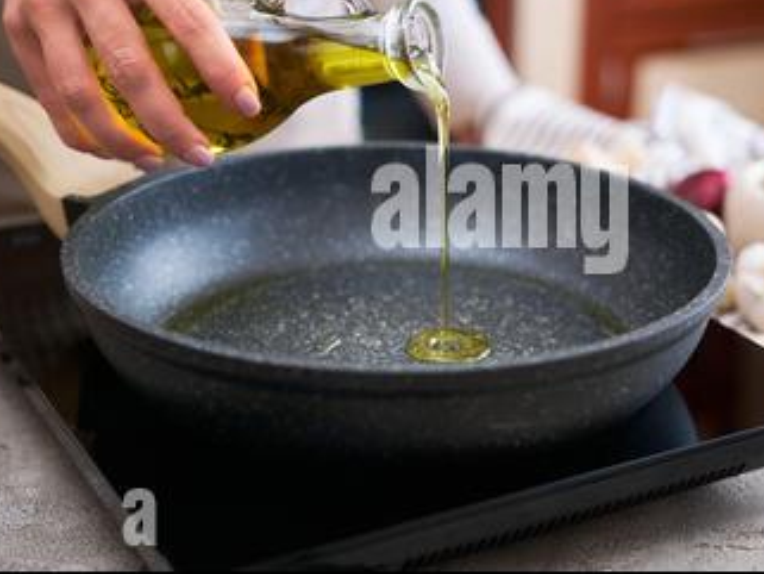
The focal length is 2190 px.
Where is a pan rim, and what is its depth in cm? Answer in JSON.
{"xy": [412, 370], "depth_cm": 95.3}
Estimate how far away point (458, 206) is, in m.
1.243
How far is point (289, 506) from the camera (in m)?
0.984
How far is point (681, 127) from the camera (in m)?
1.449
